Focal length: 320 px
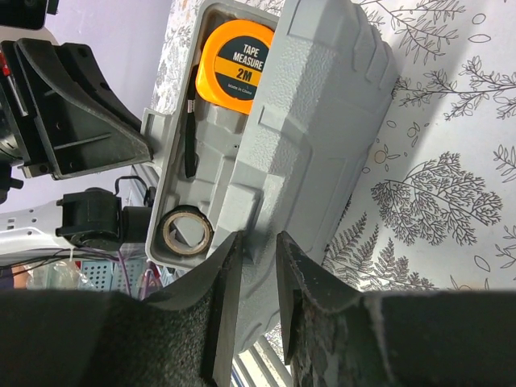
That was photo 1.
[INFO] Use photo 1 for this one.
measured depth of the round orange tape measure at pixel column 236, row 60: 18 centimeters
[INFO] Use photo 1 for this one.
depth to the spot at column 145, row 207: 53 centimeters
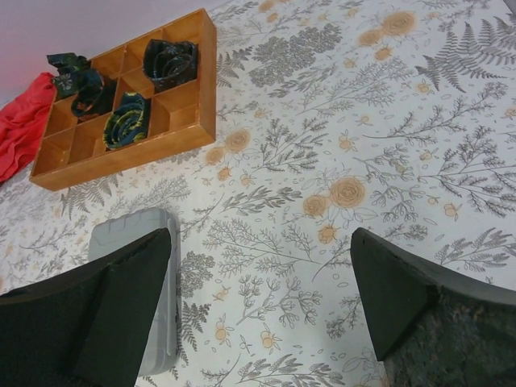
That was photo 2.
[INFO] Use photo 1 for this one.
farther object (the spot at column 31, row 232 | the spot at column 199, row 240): the spot at column 31, row 232
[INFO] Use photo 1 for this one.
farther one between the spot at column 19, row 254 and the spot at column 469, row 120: the spot at column 19, row 254
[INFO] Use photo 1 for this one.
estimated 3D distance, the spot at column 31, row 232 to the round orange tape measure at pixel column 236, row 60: 42 centimeters
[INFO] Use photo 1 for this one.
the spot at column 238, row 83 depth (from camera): 18 centimeters
